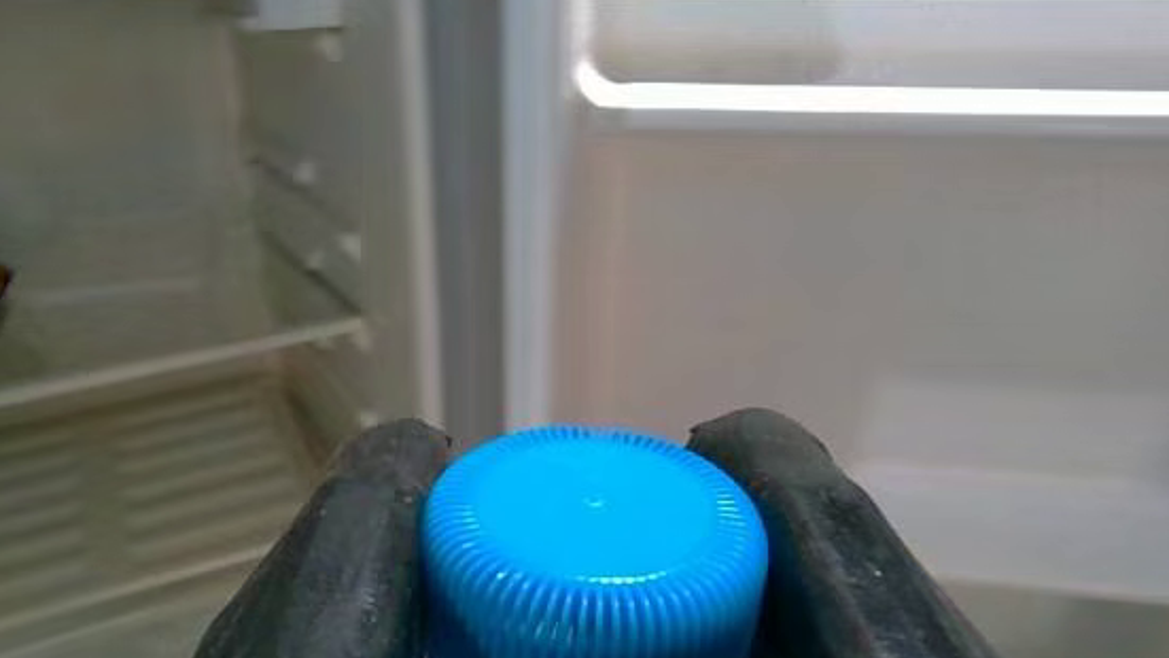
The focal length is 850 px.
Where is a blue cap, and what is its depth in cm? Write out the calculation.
Pixel: (597, 559)
Edges: (427, 596), (760, 596)
Span in the image = 760 - 427 = 333 px
Real span: about 2.8 cm
Distance = focal length * real span / span in the image = 850 * 2.8 / 333 = 7.1 cm
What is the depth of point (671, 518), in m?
0.073
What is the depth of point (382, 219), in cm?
50.9
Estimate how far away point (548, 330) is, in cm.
34.9
